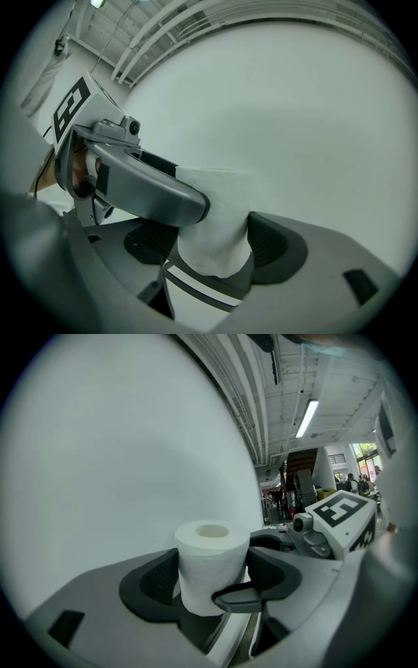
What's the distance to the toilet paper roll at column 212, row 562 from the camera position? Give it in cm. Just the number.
7.8
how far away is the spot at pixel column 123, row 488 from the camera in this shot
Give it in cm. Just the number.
12.3
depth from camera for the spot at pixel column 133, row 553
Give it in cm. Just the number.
11.8
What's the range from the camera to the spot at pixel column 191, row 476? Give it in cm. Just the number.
27.7
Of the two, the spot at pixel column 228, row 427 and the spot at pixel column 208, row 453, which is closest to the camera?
spot at pixel column 208, row 453
